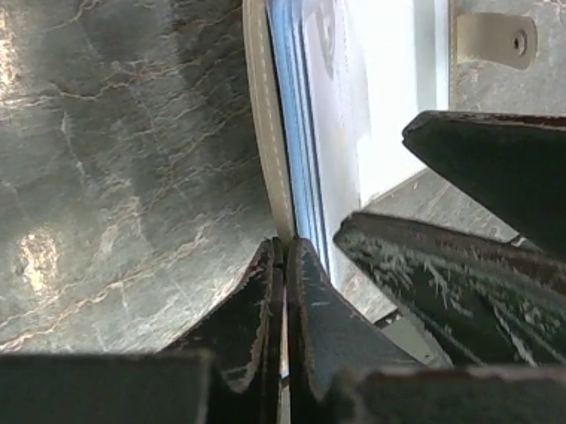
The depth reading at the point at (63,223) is sixteen centimetres.
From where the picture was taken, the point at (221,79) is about eighteen centimetres away.
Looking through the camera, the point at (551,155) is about fifteen centimetres away.
